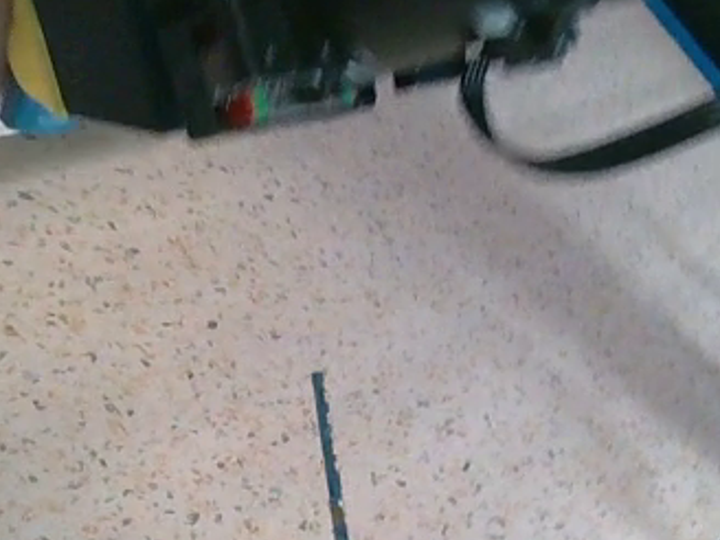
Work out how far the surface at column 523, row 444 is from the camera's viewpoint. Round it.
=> 35 centimeters
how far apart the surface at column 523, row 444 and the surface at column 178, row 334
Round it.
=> 15 centimeters
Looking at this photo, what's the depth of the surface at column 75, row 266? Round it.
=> 28 centimeters
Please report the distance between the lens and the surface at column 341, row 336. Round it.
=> 32 centimeters
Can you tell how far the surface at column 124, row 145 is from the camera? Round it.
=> 32 centimeters
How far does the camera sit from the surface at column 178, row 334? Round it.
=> 28 centimeters
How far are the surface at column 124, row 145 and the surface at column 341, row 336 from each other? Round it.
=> 11 centimeters
